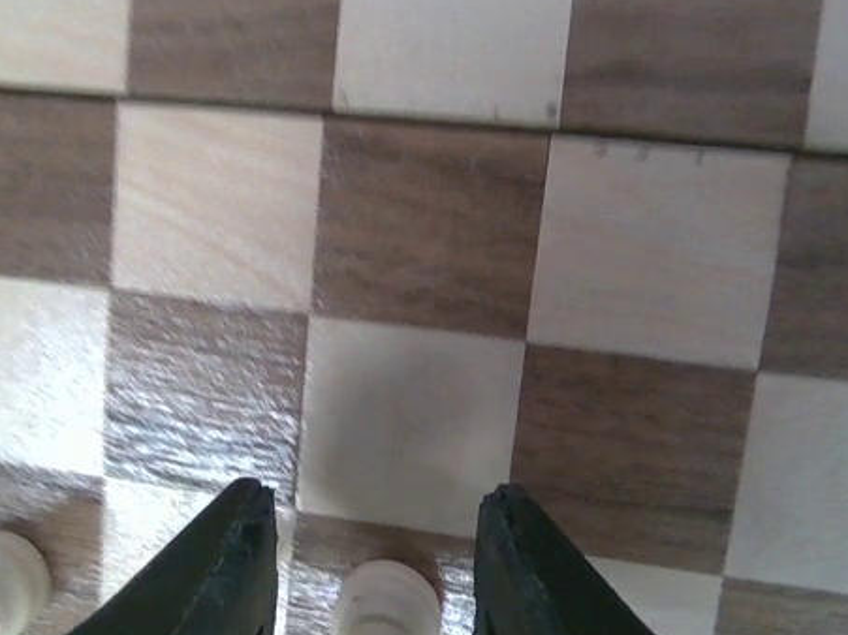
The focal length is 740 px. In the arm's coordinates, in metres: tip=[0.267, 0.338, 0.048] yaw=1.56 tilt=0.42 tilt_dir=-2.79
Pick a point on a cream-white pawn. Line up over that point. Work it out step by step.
Cream-white pawn: at (386, 622)
Spot straight below the gripper: (397, 479)
Gap right in the picture ≈ 0.000 m
Gap up in the picture ≈ -0.016 m
Picture right, in the arm's axes = (cos(yaw), sin(yaw)) = (cos(1.56), sin(1.56)) = (0.011, 1.000)
Picture up, in the arm's axes = (-sin(yaw), cos(yaw)) = (-1.000, 0.011)
Move = gap right × picture right + gap up × picture up = 0.000 × (0.011, 1.000) + (-0.016) × (-1.000, 0.011) = (0.016, 0.000) m
Goal = tip + move = (0.267, 0.338) + (0.016, 0.000) = (0.283, 0.338) m
Length of the move = √(0.016² + 0.000²) = 0.016 m
Lined up before the move (within 0.02 m)? 0.016 < 0.02, so yes
